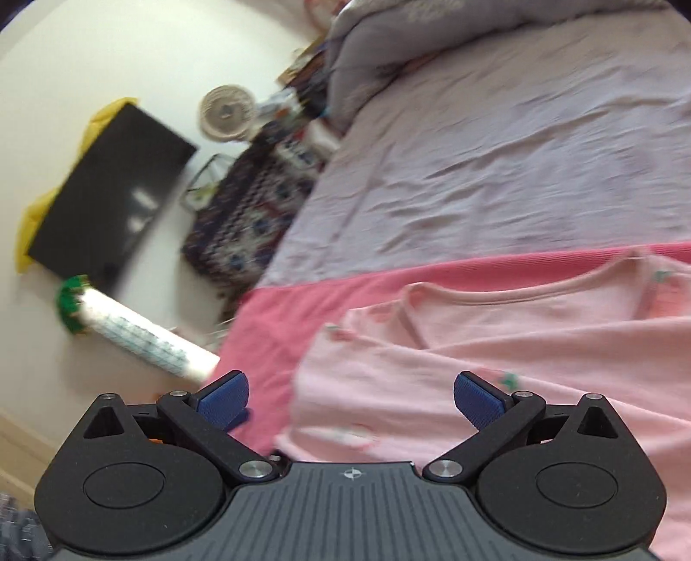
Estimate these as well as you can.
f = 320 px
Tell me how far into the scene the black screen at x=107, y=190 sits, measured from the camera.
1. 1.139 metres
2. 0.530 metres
1
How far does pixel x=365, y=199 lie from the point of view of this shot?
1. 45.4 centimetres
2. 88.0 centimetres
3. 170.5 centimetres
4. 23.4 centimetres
1
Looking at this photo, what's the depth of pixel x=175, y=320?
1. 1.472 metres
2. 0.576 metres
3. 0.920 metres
1
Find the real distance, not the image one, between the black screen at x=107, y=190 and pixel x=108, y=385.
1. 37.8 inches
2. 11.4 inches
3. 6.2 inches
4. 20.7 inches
1
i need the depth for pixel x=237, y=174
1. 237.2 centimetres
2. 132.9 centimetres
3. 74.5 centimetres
2
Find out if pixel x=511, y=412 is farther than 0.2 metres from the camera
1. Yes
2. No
2
